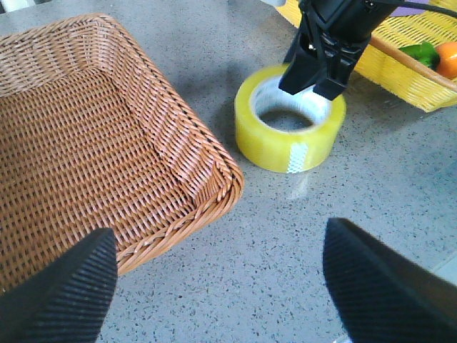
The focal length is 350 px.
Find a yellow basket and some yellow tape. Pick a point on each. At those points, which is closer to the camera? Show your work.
Yellow basket: pixel (383, 63), depth ~ 39.5 cm
Yellow tape: pixel (276, 150), depth ~ 32.8 cm
Depths: 32.8 < 39.5
Closer to the camera: yellow tape
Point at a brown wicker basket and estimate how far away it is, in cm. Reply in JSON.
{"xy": [105, 148], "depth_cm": 37.0}
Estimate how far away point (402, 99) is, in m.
0.42
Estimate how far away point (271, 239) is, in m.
0.32
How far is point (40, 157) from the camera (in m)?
0.36
